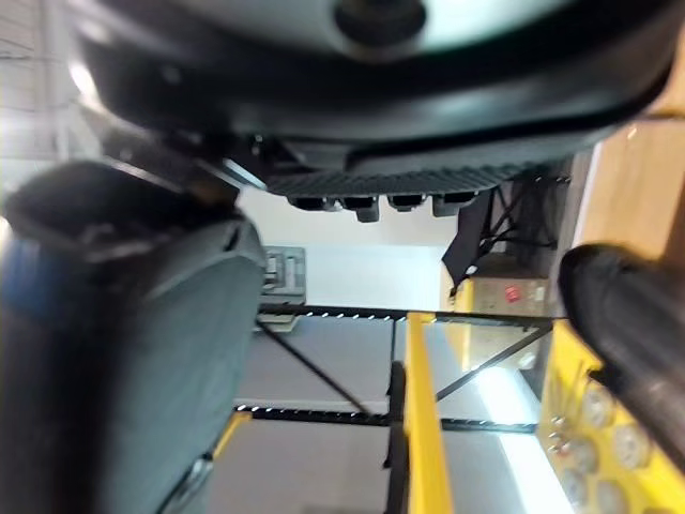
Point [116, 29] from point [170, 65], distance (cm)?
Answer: 0.7 cm
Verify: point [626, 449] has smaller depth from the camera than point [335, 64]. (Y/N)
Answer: N
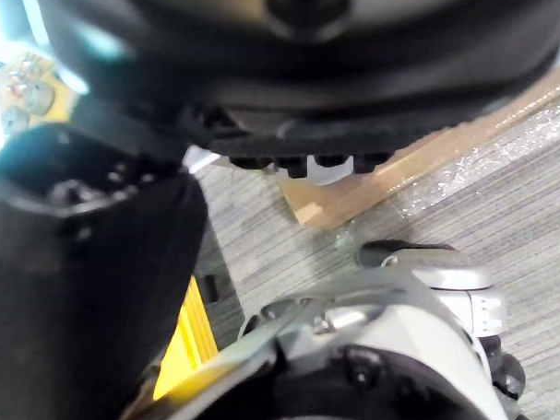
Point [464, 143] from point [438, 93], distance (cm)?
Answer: 57.2 cm
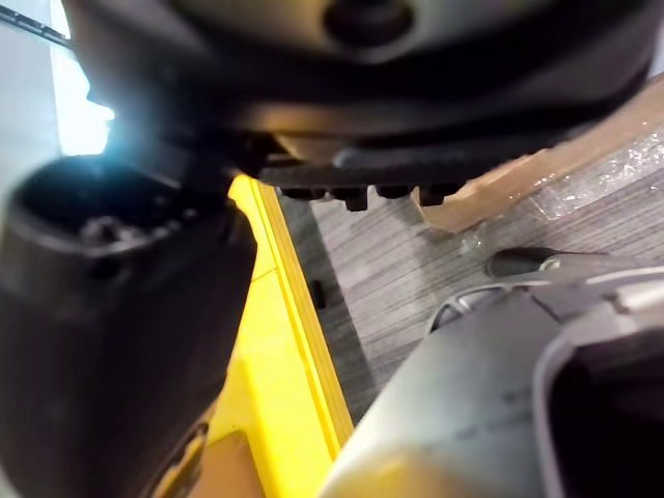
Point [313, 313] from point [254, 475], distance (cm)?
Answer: 31.2 cm
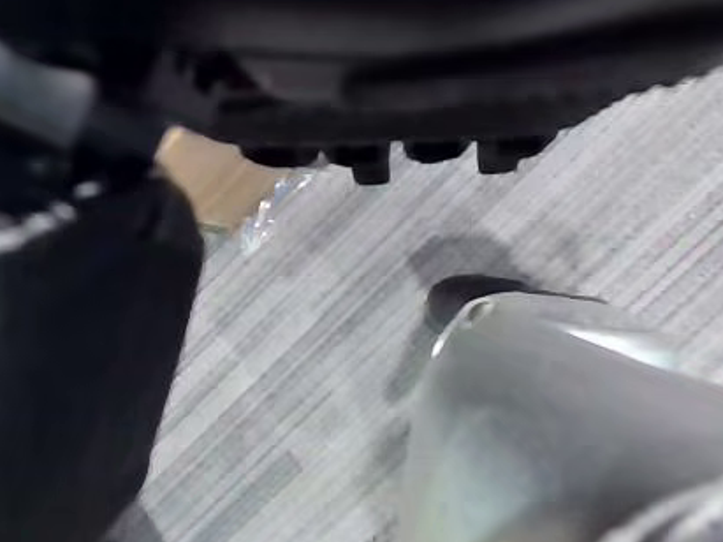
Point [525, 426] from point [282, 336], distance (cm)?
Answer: 52.9 cm
